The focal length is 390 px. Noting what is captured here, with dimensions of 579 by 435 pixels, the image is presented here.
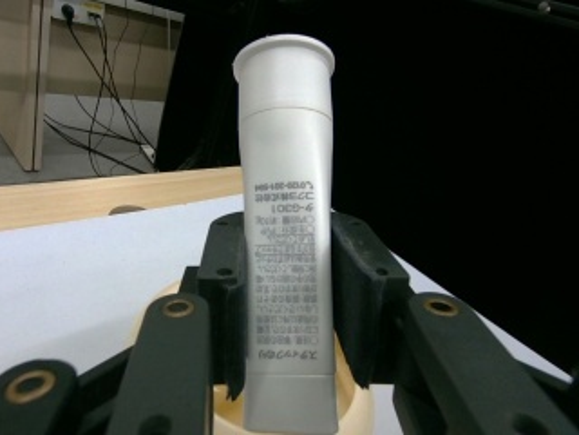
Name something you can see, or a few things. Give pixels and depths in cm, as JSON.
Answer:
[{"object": "white tube", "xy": [284, 236], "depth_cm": 9.2}]

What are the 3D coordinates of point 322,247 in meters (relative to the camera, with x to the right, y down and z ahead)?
(0.008, 0.007, 0.092)

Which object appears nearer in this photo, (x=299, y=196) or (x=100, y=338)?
(x=299, y=196)

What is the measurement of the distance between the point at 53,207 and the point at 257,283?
1.170 ft

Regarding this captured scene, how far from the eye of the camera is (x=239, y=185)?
553mm

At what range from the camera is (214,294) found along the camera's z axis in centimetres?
7.5

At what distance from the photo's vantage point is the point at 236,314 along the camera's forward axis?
0.252 ft

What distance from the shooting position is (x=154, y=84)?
1633mm

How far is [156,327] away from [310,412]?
1.57 inches

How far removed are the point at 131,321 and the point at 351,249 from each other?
22.8cm

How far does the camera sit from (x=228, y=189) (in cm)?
53.0

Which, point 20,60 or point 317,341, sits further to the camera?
point 20,60

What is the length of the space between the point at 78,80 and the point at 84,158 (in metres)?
0.418

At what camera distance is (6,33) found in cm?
124.2

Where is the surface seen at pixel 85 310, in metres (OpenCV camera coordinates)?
(-0.141, 0.064, 0.259)

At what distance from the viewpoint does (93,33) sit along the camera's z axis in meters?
1.395

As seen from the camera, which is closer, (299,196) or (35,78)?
(299,196)

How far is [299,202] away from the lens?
0.093m
